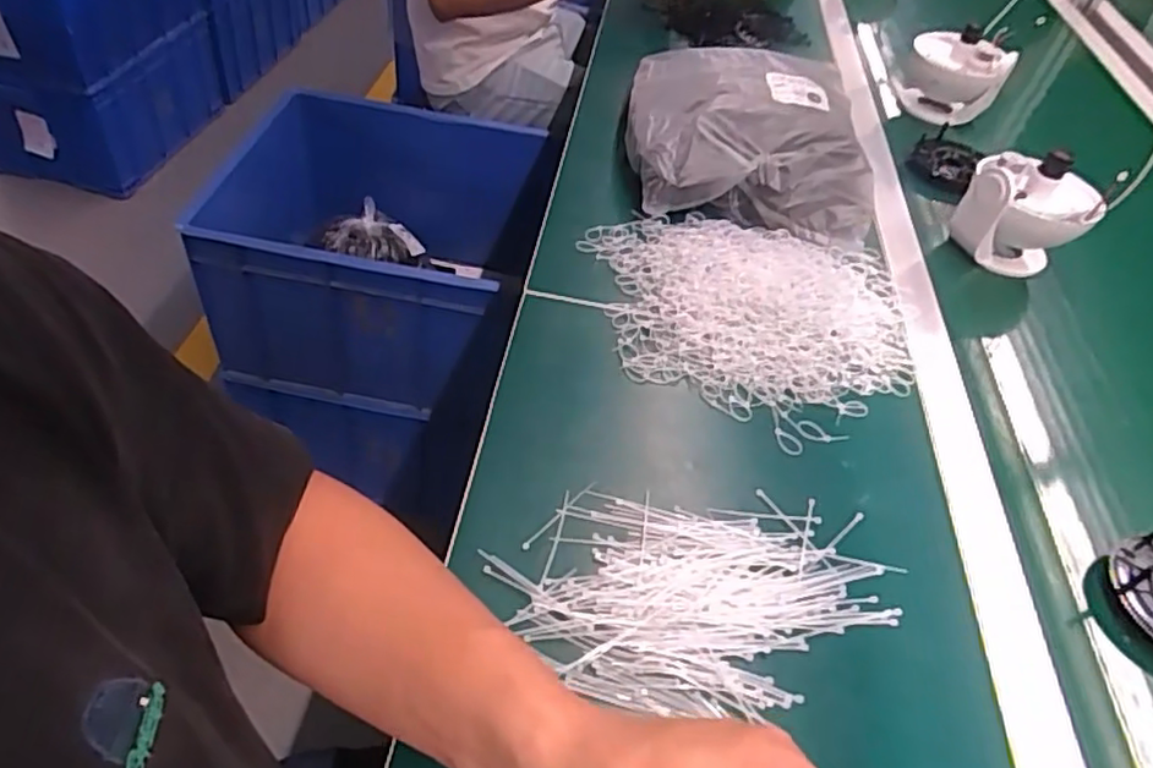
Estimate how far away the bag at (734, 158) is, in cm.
84.9
